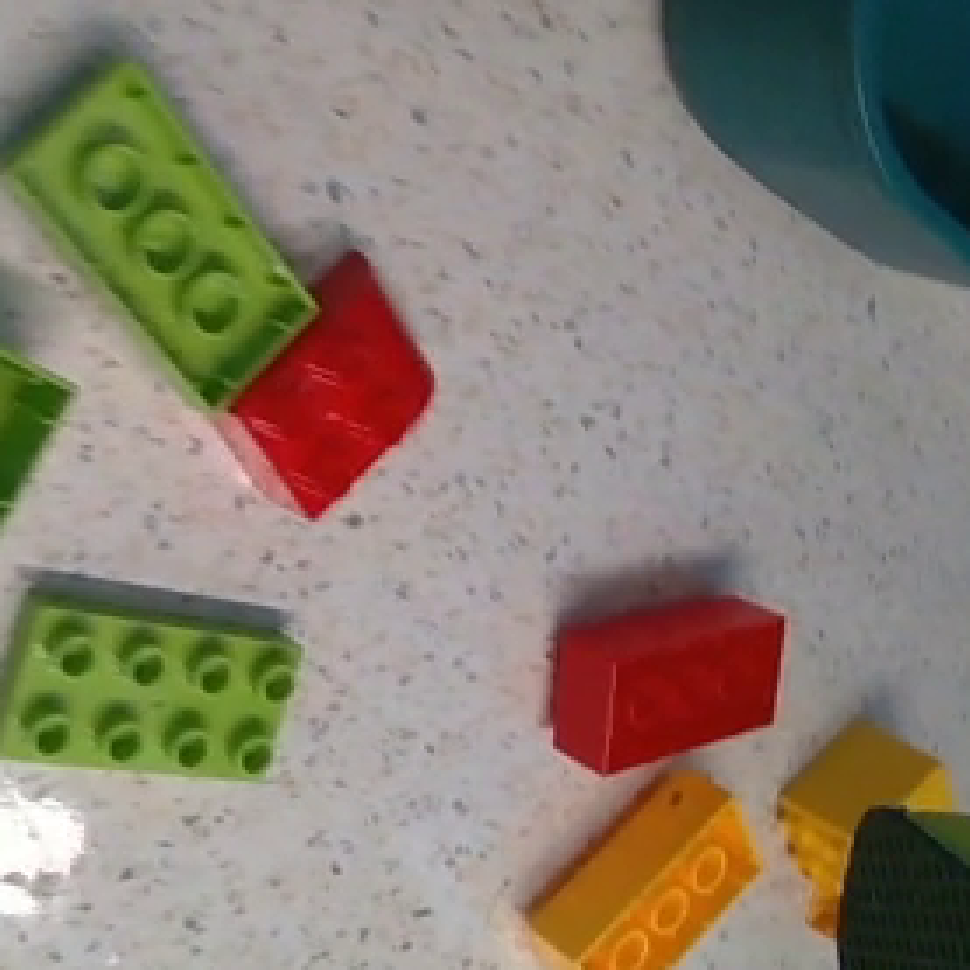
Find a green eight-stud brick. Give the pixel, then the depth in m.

(145,688), 0.27m

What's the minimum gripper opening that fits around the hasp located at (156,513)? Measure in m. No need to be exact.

not visible

